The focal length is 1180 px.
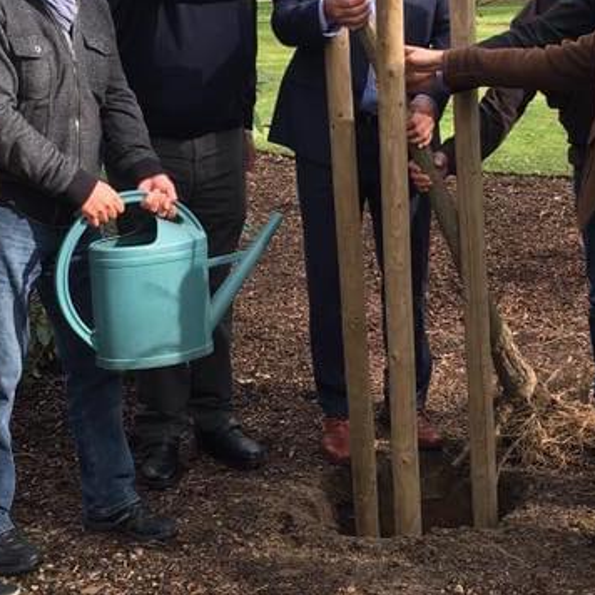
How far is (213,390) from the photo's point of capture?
4100 millimetres

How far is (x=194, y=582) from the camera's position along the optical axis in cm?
328

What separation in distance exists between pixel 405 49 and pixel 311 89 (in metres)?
0.61

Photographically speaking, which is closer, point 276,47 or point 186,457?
point 186,457

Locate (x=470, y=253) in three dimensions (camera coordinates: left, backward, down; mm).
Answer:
(-493, -3351, -127)

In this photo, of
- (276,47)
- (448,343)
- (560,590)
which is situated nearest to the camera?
(560,590)

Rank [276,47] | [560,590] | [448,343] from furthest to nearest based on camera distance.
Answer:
[276,47]
[448,343]
[560,590]

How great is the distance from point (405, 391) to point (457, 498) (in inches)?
31.5

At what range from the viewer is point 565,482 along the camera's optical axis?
12.6 ft

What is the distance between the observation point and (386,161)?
10.5 feet

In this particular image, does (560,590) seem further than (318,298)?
No

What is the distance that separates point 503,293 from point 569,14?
2.62 meters

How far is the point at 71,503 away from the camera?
12.6ft

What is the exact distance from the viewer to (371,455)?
3.55 meters

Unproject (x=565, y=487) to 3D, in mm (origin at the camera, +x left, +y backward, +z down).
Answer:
(-863, -3805, 608)

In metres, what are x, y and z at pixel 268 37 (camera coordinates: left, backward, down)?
(0.51, -20.20, -4.49)

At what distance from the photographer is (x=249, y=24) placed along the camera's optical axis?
387 cm

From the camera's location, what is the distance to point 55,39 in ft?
10.4

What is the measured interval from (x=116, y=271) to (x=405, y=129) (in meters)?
0.87

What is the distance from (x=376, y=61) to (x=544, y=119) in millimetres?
8636

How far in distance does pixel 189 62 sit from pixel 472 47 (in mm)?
953

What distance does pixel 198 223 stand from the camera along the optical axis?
11.7 feet
